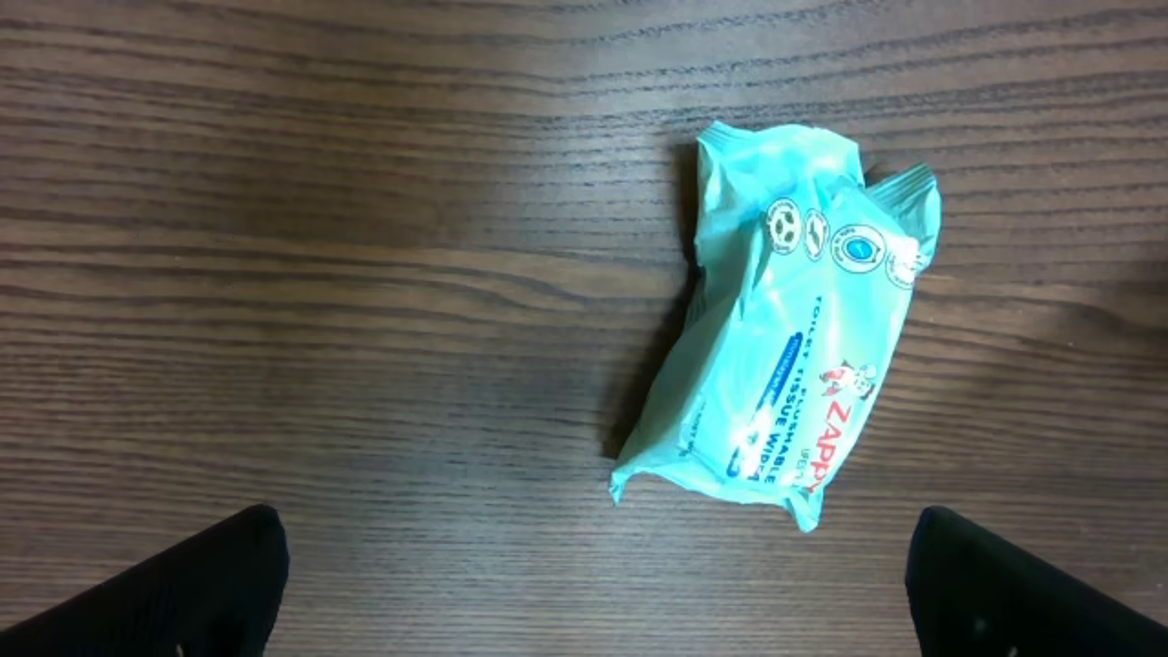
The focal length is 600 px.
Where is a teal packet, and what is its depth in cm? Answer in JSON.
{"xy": [816, 245], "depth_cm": 15.8}
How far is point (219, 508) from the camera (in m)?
0.20
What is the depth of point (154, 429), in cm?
19.1
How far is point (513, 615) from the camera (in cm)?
22.6
